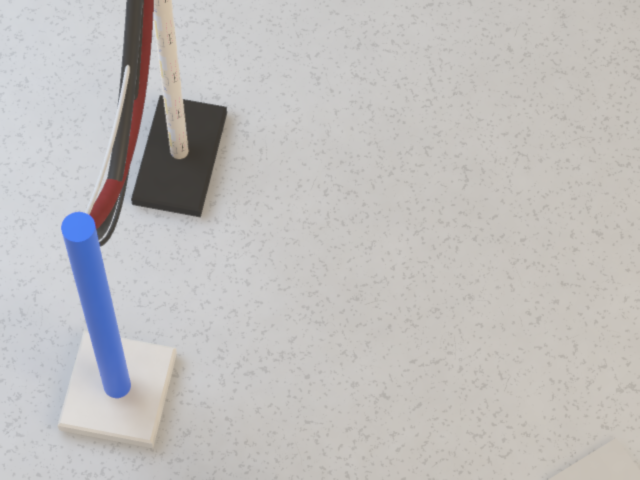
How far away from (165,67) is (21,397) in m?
0.293

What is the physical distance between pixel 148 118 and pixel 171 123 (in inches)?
3.64

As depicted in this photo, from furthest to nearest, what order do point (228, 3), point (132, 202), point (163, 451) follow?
point (228, 3) > point (132, 202) > point (163, 451)

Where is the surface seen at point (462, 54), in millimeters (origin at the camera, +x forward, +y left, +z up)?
(1550, -127, 166)

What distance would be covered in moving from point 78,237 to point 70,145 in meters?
0.385

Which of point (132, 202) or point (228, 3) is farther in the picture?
point (228, 3)

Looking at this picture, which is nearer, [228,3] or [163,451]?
[163,451]

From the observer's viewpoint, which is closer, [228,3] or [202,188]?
[202,188]

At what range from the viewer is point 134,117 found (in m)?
1.248

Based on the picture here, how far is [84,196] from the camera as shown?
1.482 meters

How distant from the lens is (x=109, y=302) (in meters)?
1.234

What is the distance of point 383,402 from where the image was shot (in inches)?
55.24

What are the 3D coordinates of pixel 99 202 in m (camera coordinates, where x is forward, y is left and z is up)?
(1.194, 0.152, 0.026)

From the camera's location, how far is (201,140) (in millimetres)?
1490

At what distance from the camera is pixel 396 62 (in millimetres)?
1546

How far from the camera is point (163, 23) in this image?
129.4 centimetres

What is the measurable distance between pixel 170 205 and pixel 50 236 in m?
0.105

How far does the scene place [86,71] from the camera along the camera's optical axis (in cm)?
153.7

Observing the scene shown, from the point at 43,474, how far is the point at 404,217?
1.218 ft

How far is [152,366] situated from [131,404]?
0.036m

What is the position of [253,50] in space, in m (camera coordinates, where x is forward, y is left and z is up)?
(1.549, 0.059, 0.169)

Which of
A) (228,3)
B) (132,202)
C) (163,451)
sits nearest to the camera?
(163,451)

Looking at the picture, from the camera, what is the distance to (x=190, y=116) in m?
1.501
